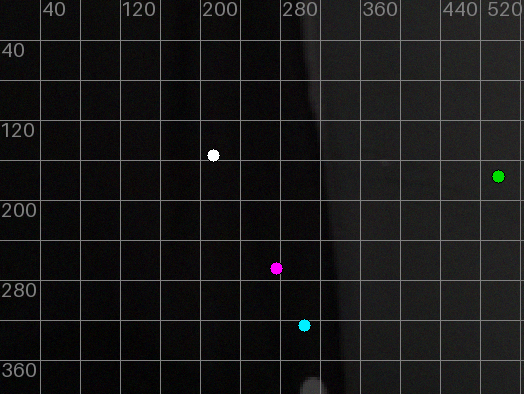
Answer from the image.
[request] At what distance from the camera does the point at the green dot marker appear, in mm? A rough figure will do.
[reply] 810
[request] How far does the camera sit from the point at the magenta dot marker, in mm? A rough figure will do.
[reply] 1019
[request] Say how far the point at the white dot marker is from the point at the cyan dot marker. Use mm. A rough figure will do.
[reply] 268
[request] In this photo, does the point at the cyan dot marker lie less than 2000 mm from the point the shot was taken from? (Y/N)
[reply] Y.
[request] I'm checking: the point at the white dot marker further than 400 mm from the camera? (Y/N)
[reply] Y.
